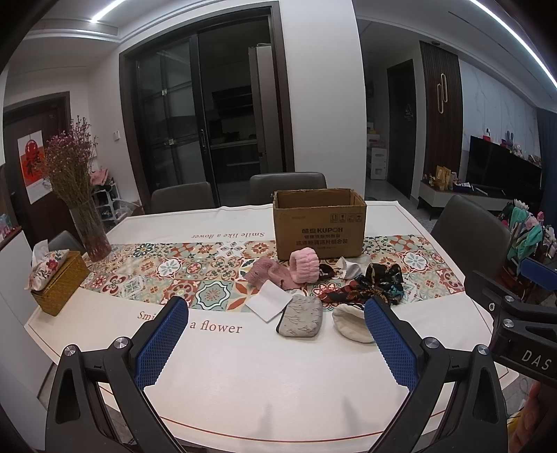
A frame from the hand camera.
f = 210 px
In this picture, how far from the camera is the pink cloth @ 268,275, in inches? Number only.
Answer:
19.8
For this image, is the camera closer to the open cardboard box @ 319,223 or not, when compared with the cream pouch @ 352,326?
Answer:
No.
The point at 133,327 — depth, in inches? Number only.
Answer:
15.7
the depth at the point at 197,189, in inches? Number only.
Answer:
39.6
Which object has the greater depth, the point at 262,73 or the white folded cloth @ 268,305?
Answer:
point at 262,73
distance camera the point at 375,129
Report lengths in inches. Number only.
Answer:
139.5
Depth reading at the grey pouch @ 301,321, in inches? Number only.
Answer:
15.3
